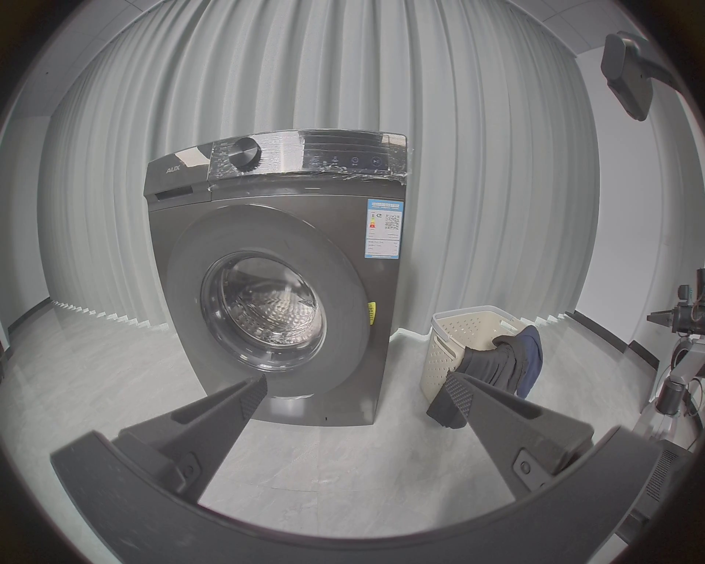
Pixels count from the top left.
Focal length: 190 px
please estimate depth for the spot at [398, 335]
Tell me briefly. From where the picture was taken, the spot at [398, 335] is about 113.3 centimeters away.
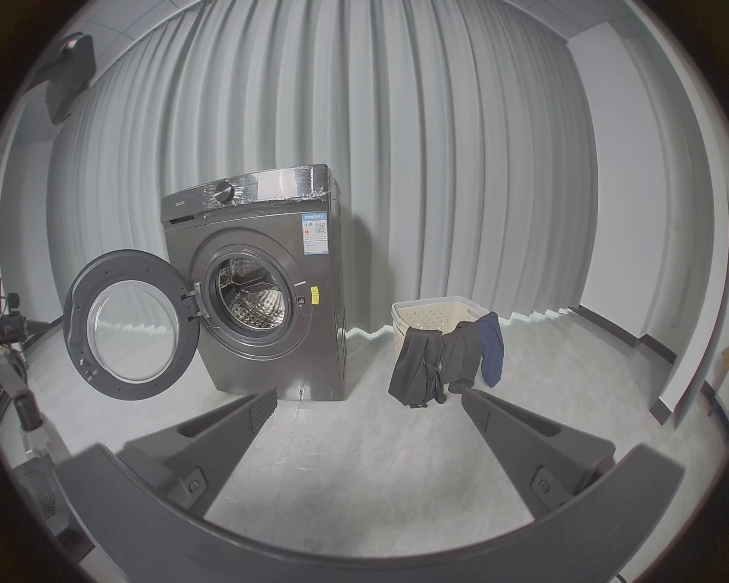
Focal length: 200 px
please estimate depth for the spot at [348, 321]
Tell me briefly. From where the picture was taken, the spot at [348, 321] is about 123.7 centimeters away.
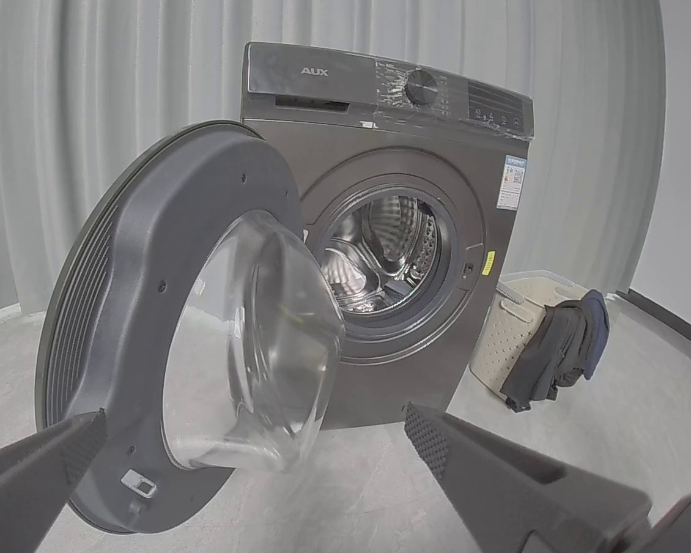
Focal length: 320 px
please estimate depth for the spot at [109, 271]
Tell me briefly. From where the picture was taken, the spot at [109, 271] is about 15.8 centimeters away.
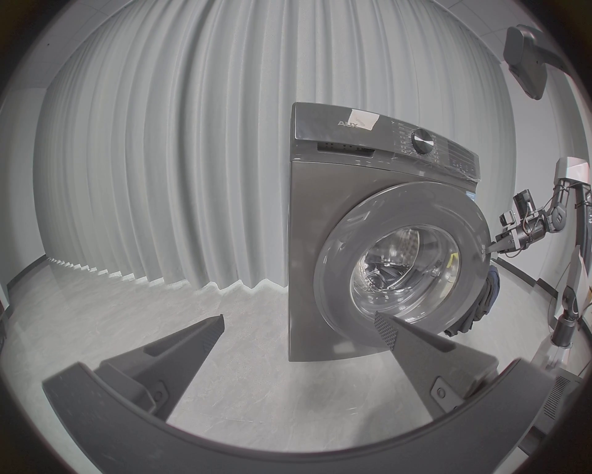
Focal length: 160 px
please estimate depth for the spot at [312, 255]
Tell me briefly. From where the picture was taken, the spot at [312, 255] is about 37.6 centimeters away.
